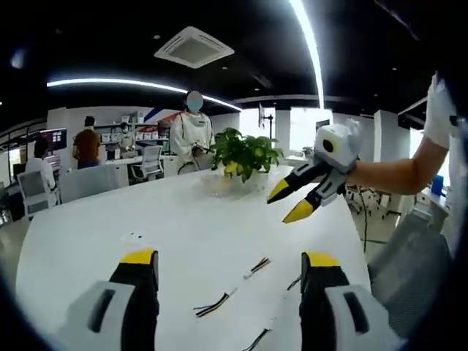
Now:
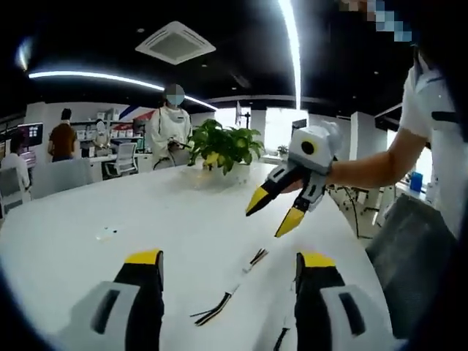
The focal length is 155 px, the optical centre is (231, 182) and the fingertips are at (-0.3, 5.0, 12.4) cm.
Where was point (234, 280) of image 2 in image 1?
[234, 283]
